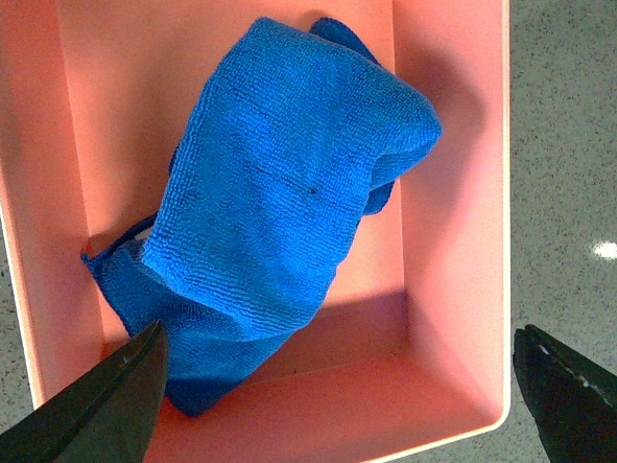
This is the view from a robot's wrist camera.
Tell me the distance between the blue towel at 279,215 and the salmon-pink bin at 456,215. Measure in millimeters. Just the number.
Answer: 120
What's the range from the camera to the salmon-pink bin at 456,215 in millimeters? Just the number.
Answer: 261
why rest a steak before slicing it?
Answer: So it keeps its juices
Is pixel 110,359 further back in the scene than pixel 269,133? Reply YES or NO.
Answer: NO
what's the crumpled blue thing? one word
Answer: Cloth
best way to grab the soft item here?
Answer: Pinch a raised fold of the fabric and lift it straight up clear of the walls.
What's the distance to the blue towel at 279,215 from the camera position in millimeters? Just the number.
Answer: 207
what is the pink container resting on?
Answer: The pink container is on a grey speckled surface.
